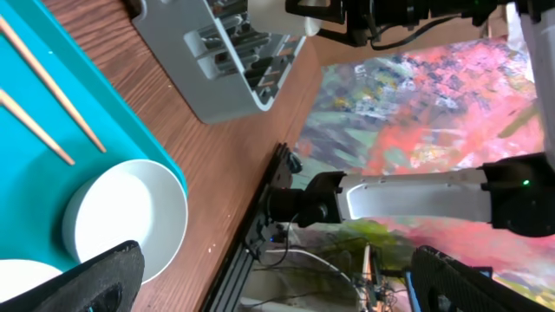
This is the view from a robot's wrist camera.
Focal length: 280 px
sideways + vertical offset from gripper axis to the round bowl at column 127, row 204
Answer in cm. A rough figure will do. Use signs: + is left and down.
[+16, +11]
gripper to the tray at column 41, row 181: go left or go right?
left
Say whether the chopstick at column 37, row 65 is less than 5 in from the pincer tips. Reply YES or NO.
NO
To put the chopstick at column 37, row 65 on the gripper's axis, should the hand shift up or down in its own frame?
up
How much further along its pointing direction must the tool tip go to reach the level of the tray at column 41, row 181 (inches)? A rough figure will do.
5
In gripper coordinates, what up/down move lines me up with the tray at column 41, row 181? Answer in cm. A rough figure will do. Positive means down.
+5
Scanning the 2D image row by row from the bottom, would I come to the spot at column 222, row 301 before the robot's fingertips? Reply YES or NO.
YES
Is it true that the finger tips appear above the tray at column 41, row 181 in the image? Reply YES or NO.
NO
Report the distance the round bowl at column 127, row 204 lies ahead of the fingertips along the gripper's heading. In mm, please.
179
